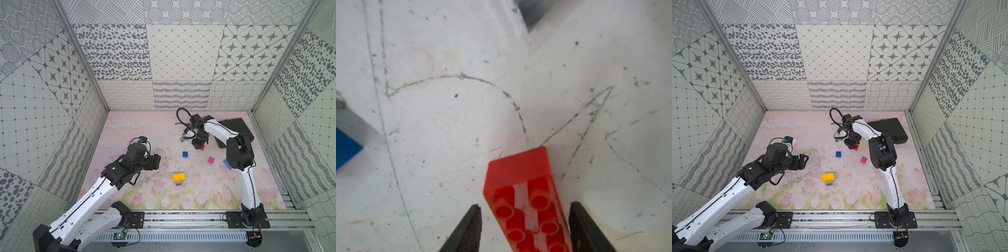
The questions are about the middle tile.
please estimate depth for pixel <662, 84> 74 mm.
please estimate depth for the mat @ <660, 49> 68 mm.
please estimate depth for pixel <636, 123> 84 mm.
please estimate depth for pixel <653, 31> 65 mm.
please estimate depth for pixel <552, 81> 78 mm.
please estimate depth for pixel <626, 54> 70 mm.
